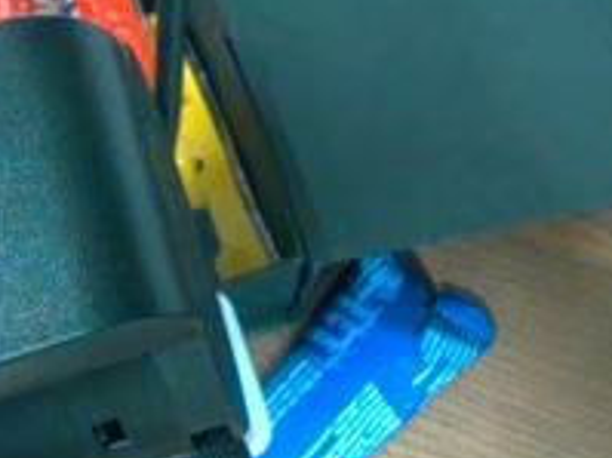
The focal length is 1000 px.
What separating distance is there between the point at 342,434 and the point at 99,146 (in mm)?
222

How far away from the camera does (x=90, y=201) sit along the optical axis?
10.3 centimetres

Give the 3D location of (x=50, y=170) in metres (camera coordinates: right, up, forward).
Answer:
(-0.026, 0.006, 0.104)

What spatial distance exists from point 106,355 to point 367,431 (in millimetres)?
221

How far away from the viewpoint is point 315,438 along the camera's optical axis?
1.016 ft

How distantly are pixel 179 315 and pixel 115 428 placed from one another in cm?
2.8

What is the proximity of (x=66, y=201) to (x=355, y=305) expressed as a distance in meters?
0.225

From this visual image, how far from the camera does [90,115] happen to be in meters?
0.107

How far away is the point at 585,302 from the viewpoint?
0.373 metres

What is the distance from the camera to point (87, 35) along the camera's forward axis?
0.362 feet

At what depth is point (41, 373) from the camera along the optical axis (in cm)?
10.3

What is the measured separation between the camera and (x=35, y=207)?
0.338 ft

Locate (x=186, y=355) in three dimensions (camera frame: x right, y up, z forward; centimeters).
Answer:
(-1.4, -1.5, 11.6)

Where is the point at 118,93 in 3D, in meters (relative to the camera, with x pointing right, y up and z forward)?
(-0.020, 0.015, 0.109)

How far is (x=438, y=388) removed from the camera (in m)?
0.326

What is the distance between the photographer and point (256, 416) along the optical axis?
0.147 meters
